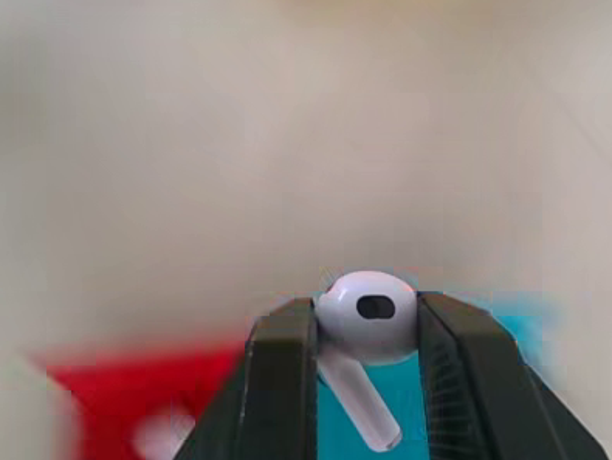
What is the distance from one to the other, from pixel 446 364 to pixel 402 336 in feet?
0.063

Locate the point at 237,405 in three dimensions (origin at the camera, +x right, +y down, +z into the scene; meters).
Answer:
(-0.007, 0.019, 0.067)

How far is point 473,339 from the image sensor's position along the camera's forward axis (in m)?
0.072

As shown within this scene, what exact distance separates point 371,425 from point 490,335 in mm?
47

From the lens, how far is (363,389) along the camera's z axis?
109 mm

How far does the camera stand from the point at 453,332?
0.075 m

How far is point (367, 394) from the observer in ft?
0.362

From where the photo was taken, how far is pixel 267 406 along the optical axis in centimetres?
6.5

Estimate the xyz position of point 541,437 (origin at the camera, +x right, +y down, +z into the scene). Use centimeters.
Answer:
(2.4, 2.1, 6.0)

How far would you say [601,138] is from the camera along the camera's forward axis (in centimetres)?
26.0

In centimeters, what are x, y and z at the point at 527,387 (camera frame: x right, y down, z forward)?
(2.4, 1.7, 6.5)

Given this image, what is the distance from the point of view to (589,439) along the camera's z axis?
0.062 metres

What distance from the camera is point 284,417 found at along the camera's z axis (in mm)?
63

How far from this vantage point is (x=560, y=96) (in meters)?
0.275
